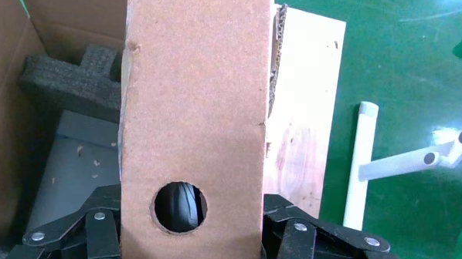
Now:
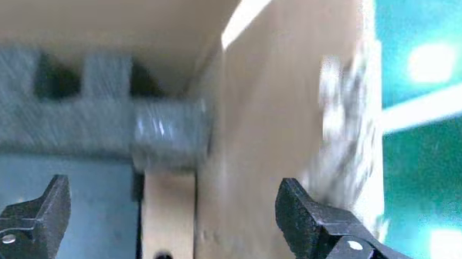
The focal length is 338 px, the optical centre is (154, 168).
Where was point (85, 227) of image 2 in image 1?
[117, 170]
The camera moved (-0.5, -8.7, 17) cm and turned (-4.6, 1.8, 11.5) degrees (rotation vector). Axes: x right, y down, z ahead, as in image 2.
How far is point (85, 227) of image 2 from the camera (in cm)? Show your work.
In image 1: (117, 170)
Lens distortion: small
With the camera's turn undone = (117, 170) rotated by (4.6, -1.8, -11.5) degrees = (105, 151)
Shift in y = 151 − 227 = -76 px
Pixels from centre = 151 − 168 = -17 px
Depth = (focal length × move down − pixels from centre × move ahead) ÷ shift = (338 × (-8.7) − (-17) × 17) ÷ (-76) = (-2940.6 − (-289)) ÷ (-76) = -2651.6 ÷ (-76) = 34.9 cm
